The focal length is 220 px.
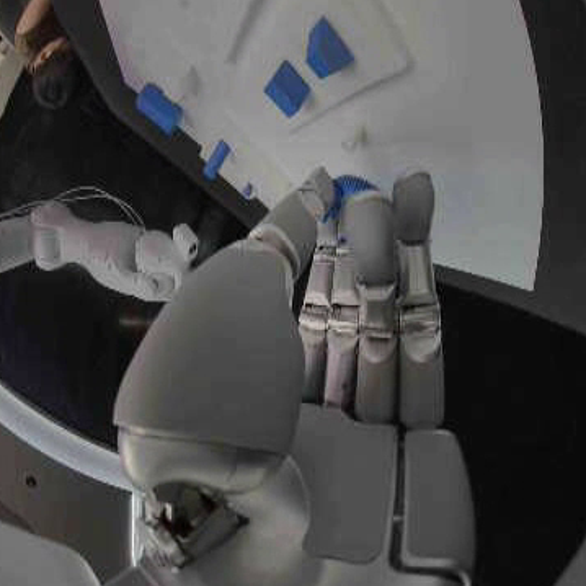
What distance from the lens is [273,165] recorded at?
0.22 m

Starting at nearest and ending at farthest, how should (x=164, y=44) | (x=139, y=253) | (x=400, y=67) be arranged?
(x=400, y=67) < (x=164, y=44) < (x=139, y=253)

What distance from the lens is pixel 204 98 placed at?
0.18 metres

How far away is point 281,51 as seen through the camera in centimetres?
9.3

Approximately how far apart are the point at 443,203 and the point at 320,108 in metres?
0.10

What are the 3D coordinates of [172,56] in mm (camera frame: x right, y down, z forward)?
(-104, -165, 129)

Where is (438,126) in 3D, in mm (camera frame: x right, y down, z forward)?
(76, -67, 87)

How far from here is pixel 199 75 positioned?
0.15m

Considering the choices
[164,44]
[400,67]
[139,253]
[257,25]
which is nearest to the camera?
[400,67]

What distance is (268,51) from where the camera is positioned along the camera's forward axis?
98 mm

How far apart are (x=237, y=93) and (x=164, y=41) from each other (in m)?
0.08

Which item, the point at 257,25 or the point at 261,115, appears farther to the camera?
the point at 261,115

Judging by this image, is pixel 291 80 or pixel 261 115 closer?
pixel 291 80

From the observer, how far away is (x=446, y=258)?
0.17 m

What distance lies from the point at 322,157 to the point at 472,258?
0.14m

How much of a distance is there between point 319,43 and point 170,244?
356mm

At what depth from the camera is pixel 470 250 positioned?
5.51 inches

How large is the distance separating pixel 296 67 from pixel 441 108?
78mm

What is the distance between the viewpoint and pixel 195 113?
213mm

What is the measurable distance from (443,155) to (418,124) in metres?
0.02

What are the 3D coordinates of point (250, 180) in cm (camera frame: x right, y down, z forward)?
(-5.8, -12.4, 28.2)

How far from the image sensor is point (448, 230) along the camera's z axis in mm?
144

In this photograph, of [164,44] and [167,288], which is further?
[167,288]
